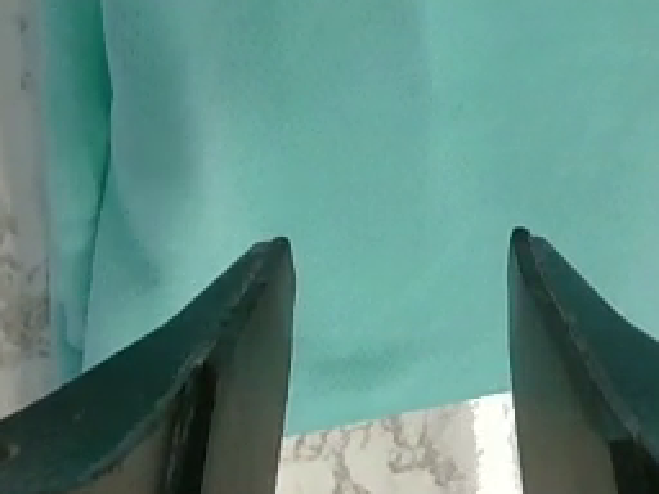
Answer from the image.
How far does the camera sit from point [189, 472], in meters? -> 0.085 meters
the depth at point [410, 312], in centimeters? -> 21.9 centimeters
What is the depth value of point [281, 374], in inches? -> 5.5 inches
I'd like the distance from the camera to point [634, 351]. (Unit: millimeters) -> 102 millimeters
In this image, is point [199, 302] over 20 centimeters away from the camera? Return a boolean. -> false
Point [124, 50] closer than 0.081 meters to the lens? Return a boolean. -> false
